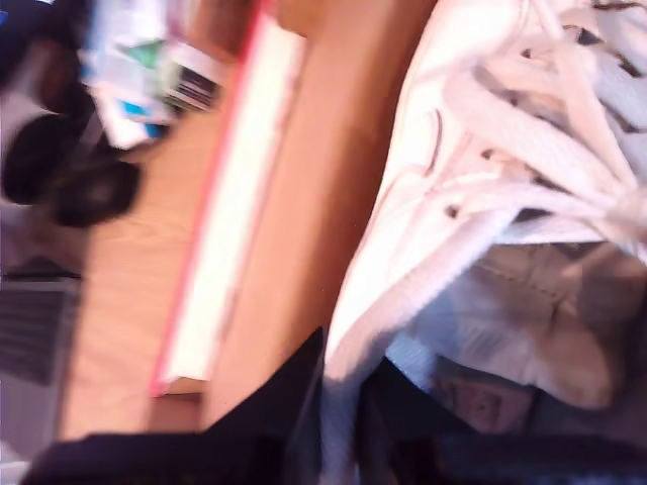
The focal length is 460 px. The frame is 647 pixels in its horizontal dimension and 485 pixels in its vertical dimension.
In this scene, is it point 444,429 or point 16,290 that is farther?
point 16,290

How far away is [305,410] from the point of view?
8.8 centimetres

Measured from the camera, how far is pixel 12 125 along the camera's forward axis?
62.8 cm

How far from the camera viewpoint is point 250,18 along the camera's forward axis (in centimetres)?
44.7

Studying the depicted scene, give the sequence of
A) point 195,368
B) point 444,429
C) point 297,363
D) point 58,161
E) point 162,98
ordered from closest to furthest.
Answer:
point 444,429
point 297,363
point 195,368
point 162,98
point 58,161

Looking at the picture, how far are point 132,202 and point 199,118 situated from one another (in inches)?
5.50

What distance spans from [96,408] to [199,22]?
41.9 centimetres

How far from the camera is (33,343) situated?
595 millimetres

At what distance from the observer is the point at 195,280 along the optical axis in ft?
1.220

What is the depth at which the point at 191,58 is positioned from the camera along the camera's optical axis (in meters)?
0.446

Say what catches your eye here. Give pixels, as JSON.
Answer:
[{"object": "sneaker", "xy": [486, 222]}]

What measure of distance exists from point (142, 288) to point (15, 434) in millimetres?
284

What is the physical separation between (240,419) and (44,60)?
2.093ft

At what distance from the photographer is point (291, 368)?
10.3 centimetres

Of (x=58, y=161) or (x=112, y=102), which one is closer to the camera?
(x=112, y=102)

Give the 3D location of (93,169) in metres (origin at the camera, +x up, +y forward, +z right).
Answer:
(0.090, 0.564, -0.288)

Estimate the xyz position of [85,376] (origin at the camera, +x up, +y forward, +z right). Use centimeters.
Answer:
(-15.6, 53.7, -28.3)

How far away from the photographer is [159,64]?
46.1cm
